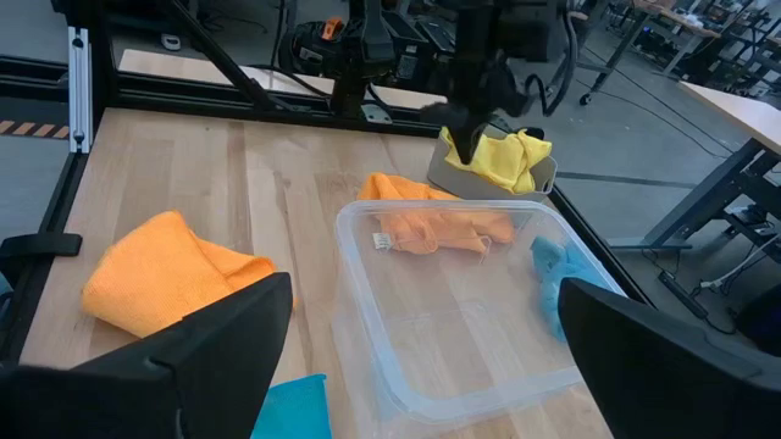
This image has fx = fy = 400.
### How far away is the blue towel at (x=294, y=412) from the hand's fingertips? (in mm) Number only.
278

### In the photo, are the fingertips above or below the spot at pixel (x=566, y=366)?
above

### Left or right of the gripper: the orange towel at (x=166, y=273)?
left

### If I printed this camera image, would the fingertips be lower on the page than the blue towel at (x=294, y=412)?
no

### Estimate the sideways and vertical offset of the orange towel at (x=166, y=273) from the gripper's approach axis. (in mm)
left 217 / down 116

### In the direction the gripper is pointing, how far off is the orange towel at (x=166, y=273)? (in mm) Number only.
223

